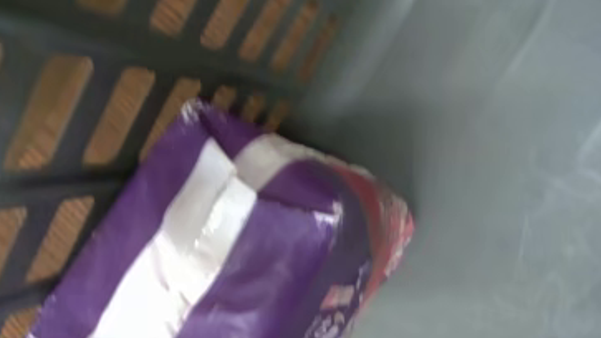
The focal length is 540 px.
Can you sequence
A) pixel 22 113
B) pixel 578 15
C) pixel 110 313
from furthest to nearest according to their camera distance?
pixel 578 15
pixel 110 313
pixel 22 113

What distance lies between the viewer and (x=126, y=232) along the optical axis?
0.125 meters

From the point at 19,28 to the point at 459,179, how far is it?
17.3 cm

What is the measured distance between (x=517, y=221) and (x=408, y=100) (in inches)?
2.47

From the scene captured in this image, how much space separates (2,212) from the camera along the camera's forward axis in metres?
0.106

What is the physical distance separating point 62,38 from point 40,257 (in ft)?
0.196

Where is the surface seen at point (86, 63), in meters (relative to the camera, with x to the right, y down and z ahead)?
(-0.042, -0.021, 0.103)

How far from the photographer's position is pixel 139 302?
122mm

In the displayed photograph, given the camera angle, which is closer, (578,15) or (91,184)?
(91,184)

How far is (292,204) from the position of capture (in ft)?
0.371

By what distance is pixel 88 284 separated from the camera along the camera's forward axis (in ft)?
0.424

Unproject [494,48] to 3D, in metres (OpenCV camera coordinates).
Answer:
(0.072, -0.045, 0.211)

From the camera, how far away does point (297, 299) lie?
11.7 cm

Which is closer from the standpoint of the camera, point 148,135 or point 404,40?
point 148,135

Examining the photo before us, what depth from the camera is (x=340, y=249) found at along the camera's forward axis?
0.121 metres

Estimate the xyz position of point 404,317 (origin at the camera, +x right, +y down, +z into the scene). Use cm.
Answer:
(4.3, 6.2, 22.7)

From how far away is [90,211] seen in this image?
0.441 ft

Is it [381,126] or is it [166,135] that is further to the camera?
[381,126]

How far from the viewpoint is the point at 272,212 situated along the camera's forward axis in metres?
0.113

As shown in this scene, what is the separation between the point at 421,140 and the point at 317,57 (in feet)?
0.176

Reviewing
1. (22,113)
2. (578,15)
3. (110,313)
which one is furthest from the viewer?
(578,15)

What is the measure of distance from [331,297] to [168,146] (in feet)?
0.178

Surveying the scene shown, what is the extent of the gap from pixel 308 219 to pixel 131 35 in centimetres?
5.3
